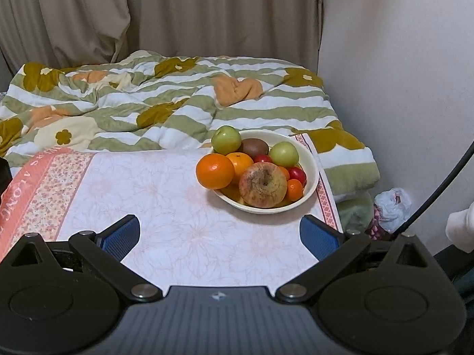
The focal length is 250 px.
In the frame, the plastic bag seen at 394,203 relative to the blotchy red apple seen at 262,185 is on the right.
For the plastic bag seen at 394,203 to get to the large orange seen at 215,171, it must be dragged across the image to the left.
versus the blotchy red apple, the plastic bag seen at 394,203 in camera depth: farther
